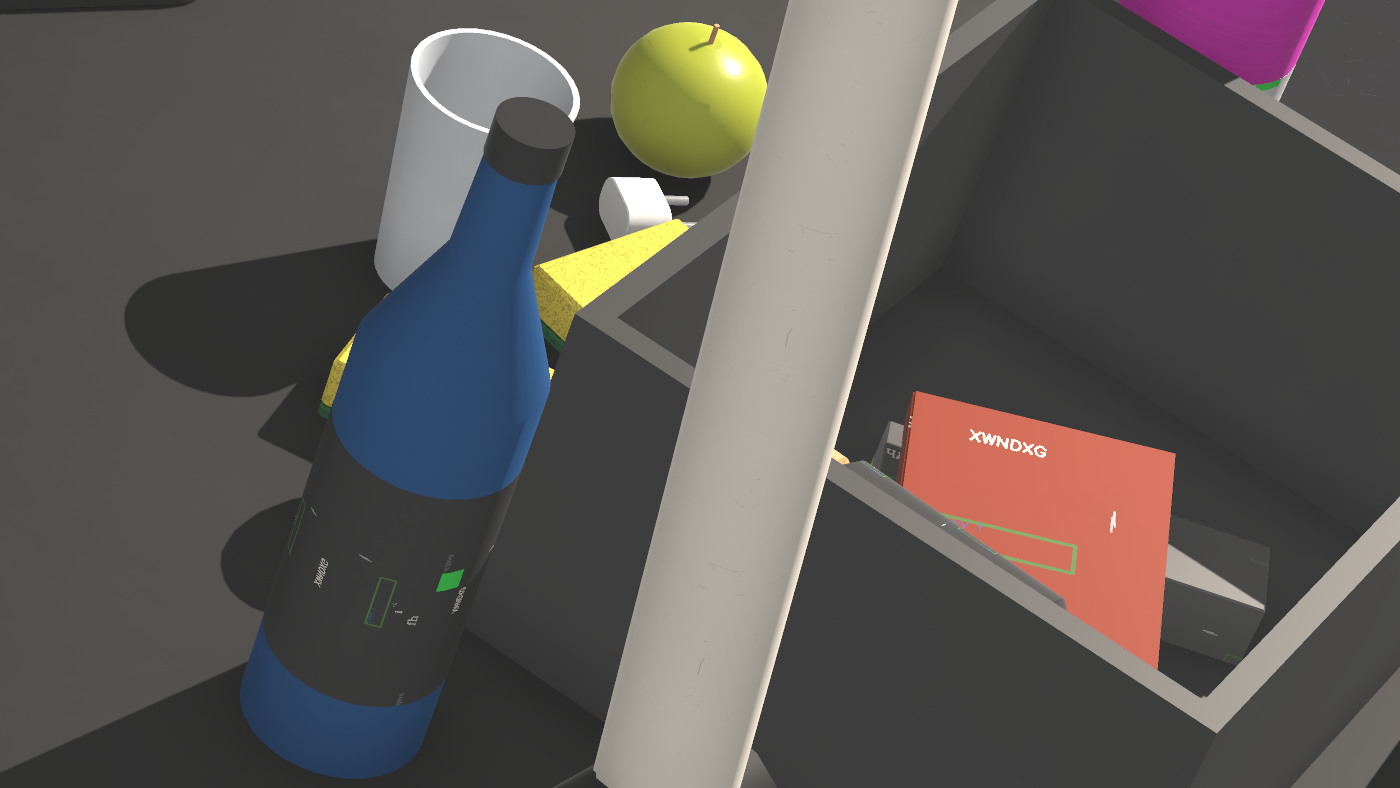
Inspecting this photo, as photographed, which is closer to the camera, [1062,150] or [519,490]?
[519,490]

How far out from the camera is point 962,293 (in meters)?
2.305

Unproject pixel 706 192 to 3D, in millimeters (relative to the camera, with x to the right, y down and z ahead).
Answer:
(3, -94, 2311)

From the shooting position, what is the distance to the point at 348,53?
231.2 centimetres

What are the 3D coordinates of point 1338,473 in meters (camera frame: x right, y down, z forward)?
(0.290, 0.036, 2.247)

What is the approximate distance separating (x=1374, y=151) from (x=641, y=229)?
1686mm

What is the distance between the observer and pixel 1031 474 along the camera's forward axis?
6.938 feet

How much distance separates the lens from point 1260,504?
7.377 feet

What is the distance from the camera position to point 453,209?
2141 mm

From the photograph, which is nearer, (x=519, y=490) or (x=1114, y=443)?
(x=519, y=490)

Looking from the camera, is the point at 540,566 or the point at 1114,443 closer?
the point at 540,566

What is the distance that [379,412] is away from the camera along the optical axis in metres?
1.835

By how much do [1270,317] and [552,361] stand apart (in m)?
0.327

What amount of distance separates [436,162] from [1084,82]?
1.008 feet

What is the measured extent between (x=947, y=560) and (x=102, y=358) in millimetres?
413

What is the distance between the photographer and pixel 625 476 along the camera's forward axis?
1.948 metres

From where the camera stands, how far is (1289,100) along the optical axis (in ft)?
12.654
